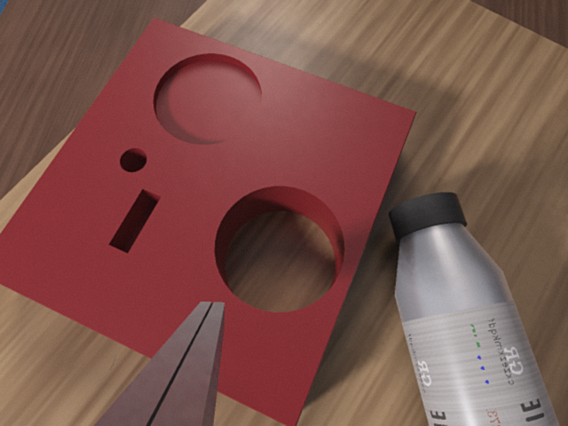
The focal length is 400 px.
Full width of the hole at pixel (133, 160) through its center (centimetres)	1.2 cm
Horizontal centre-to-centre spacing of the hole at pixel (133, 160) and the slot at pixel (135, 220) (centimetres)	2.8 cm
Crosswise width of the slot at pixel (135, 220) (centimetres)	0.9 cm
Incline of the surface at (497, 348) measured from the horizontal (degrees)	2 degrees
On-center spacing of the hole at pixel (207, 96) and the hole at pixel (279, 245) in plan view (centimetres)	7.9 cm
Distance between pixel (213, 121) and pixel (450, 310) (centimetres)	12.8 cm
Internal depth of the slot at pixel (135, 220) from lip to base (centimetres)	1.2 cm
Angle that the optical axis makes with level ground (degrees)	70 degrees
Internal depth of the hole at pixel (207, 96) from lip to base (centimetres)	0.5 cm
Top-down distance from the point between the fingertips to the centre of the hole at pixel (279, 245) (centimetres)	3.6 cm
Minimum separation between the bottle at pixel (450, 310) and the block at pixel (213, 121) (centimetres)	0.5 cm
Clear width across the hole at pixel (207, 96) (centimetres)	5.0 cm
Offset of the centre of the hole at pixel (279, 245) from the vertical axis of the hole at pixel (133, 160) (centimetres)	7.5 cm
